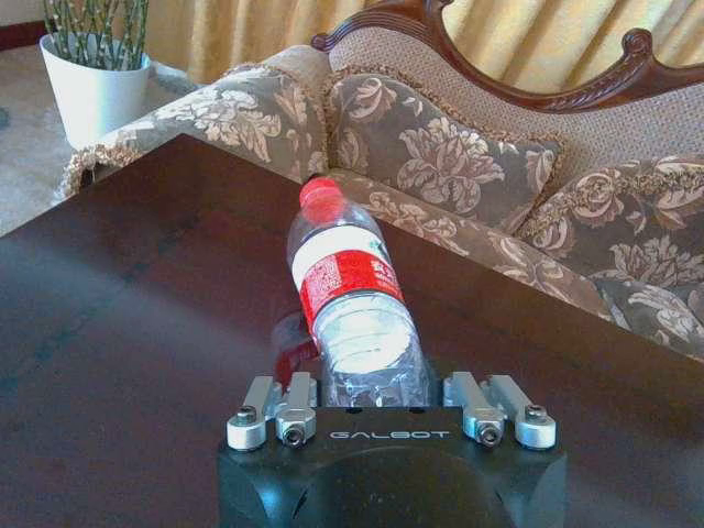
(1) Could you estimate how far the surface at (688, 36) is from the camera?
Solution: Looking through the camera, the surface at (688, 36) is about 1.59 m away.
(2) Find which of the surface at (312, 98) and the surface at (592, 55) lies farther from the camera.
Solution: Looking at the surface at (312, 98) and the surface at (592, 55), the one further back is the surface at (592, 55).
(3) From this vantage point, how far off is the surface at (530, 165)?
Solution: The distance between the lens and the surface at (530, 165) is 1.23 m.
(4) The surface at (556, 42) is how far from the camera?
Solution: Relative to the camera, the surface at (556, 42) sits at a depth of 1.68 m.
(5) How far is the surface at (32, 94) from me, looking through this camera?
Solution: Looking through the camera, the surface at (32, 94) is about 1.79 m away.
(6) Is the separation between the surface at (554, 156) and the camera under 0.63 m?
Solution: nope
